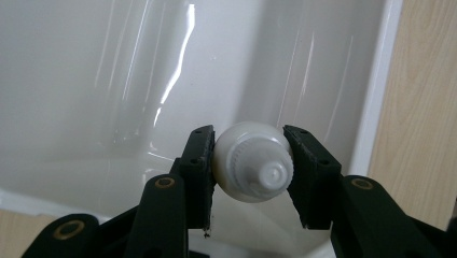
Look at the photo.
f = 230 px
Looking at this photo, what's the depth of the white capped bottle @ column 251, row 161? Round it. About 8 centimeters
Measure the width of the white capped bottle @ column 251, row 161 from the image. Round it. About 3 centimeters
